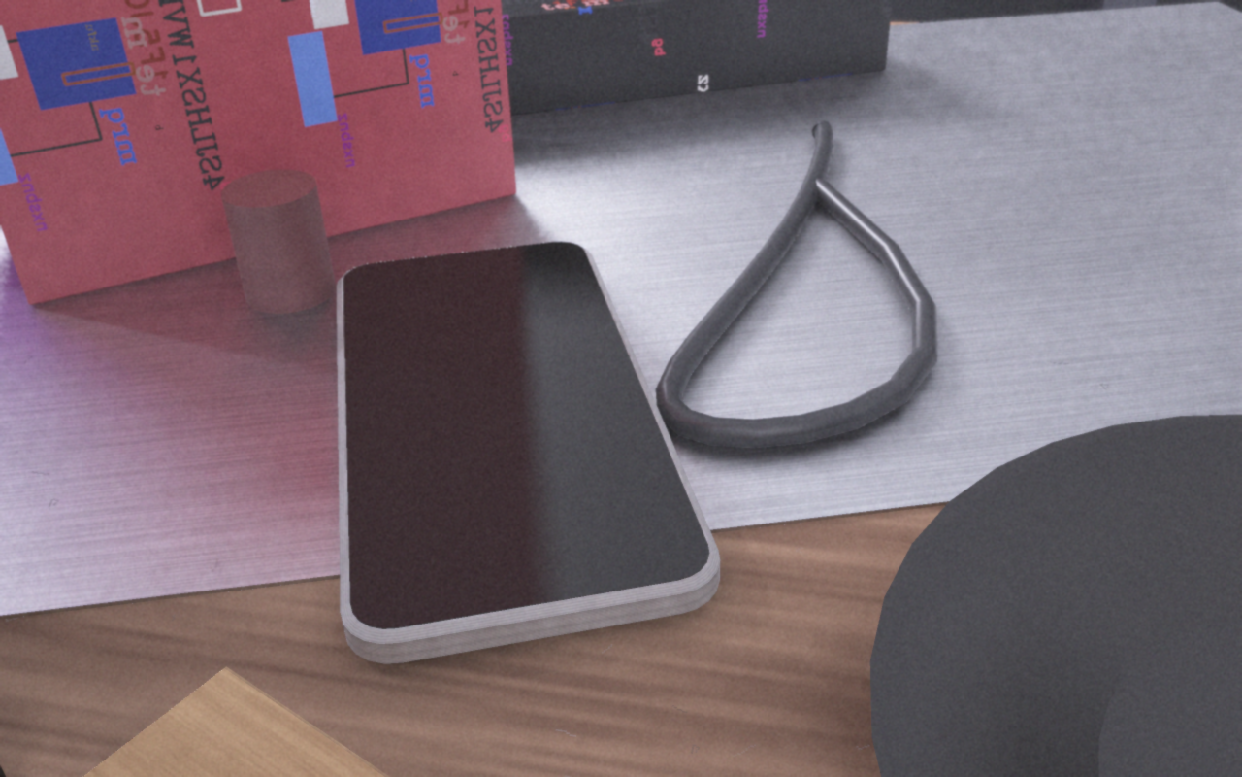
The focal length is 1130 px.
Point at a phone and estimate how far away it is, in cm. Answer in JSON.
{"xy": [502, 459], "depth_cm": 23.8}
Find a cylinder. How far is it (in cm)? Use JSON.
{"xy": [279, 240], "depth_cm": 29.8}
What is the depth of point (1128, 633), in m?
0.20
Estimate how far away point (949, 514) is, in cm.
20.1
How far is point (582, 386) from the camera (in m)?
0.26
